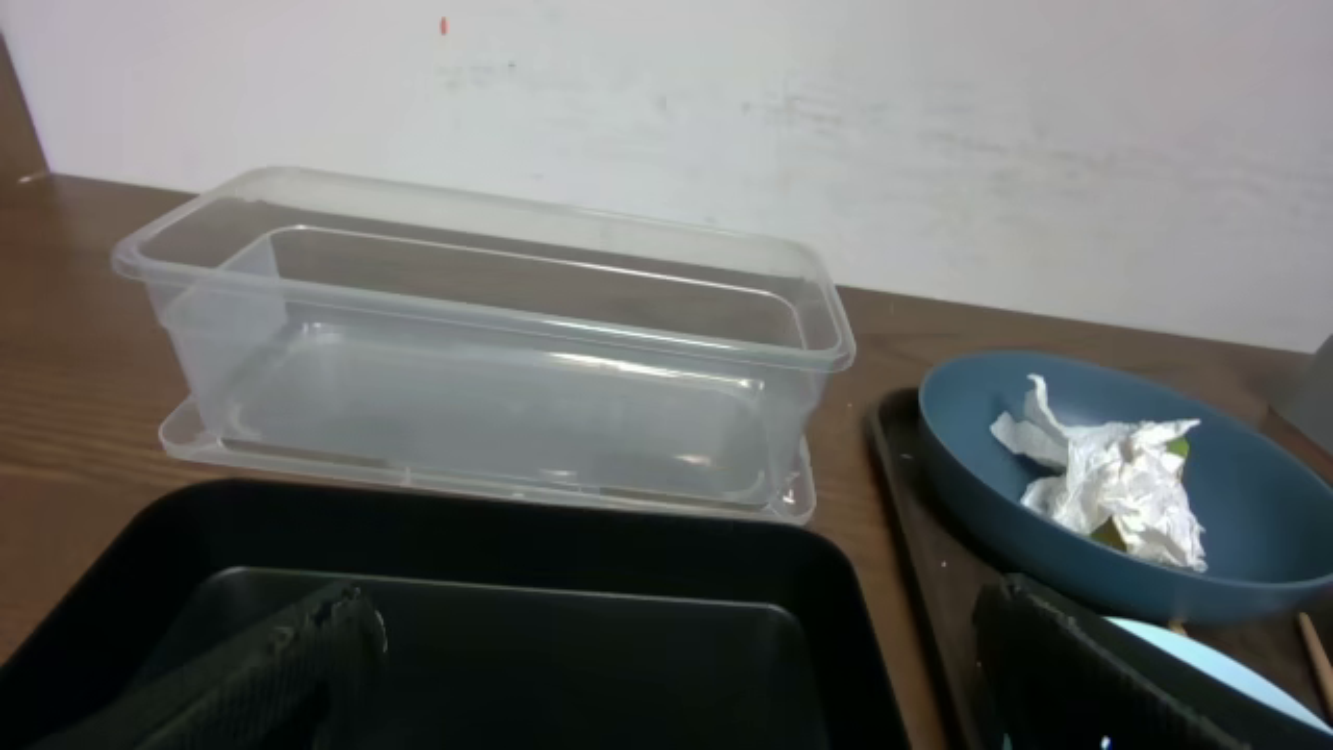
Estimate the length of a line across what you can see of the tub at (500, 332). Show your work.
Physical size ≈ 28.9 cm
Opposite edges: (153, 302), (822, 392)
Size in the image = √((822 − 153)² + (392 − 302)²) = 675 px
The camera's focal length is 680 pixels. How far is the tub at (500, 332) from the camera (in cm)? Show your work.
Distance from the camera = focal length × physical size ÷ size in the image = 680 × 28.9 ÷ 675 = 29.1 cm
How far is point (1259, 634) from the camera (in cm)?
32.6
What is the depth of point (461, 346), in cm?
29.3
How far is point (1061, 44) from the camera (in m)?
0.508
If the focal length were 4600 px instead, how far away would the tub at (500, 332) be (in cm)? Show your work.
Distance from the camera = focal length × physical size ÷ size in the image = 4600 × 28.9 ÷ 675 = 196.9 cm
